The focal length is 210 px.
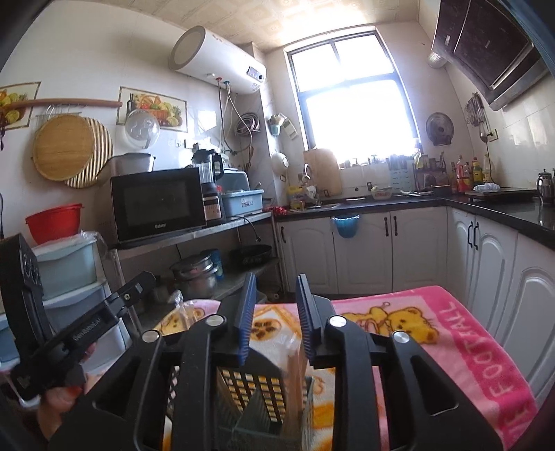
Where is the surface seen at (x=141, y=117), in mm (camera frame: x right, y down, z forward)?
(-833, -688, 991)

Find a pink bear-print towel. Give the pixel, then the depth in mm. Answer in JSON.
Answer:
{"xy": [434, 330], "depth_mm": 302}

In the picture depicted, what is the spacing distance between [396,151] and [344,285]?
1.305 metres

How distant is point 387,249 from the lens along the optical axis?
4.213 feet

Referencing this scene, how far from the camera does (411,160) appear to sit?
1.537 meters

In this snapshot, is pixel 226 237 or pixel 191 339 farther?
pixel 226 237

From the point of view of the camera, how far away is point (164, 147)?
1.215 meters

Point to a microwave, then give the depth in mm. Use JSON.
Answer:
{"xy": [160, 203], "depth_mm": 762}

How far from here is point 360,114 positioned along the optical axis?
5.788 ft

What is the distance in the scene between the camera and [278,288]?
162.0 centimetres

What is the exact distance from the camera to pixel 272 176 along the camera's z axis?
1.876 meters

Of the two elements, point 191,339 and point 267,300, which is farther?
point 267,300

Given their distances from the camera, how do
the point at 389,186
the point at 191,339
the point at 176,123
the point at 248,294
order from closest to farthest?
the point at 191,339 < the point at 248,294 < the point at 176,123 < the point at 389,186

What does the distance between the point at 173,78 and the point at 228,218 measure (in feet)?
4.017

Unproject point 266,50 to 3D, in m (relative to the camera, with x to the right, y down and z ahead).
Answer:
(-0.103, -2.128, 1.889)

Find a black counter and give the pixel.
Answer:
[503,208]

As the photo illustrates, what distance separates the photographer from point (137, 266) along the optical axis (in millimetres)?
1012

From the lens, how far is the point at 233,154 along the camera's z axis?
182.5cm

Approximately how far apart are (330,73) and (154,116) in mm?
1835

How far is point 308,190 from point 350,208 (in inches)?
20.57
